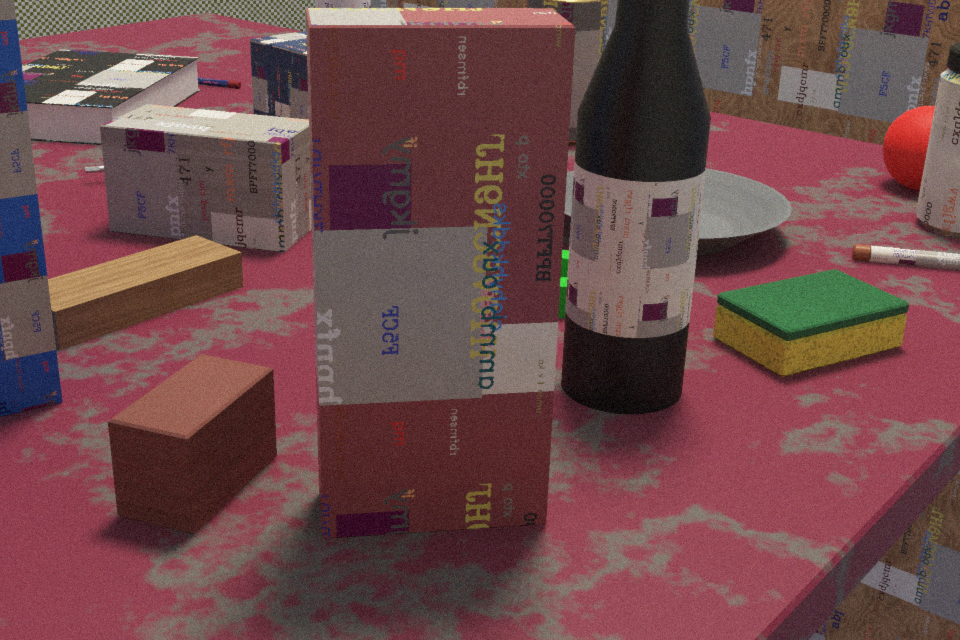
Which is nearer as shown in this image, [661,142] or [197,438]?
[197,438]

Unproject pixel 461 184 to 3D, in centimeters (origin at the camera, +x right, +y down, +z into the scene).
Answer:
(-0.6, -4.8, 43.1)

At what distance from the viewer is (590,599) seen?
17.70 inches

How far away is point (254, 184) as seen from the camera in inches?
29.76

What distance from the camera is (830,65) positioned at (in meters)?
1.264

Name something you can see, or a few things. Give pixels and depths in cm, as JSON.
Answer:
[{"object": "block", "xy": [193, 442], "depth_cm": 46.7}, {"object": "sponge", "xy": [809, 321], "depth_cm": 62.5}]

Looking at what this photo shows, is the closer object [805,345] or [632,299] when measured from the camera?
[632,299]

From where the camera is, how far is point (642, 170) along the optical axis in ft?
1.758

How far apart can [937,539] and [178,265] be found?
0.981m

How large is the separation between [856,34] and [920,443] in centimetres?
77.5

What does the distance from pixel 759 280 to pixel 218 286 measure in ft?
1.062

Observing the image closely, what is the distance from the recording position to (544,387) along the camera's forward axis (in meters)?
0.468

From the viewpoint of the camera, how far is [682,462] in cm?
54.3

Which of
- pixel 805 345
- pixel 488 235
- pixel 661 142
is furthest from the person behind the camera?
pixel 805 345

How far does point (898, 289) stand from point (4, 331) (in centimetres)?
50.5

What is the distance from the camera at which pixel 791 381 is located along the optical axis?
24.47 inches

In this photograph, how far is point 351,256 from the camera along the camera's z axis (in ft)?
1.426

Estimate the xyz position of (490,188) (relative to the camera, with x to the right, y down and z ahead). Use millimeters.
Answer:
(4, -46, 433)
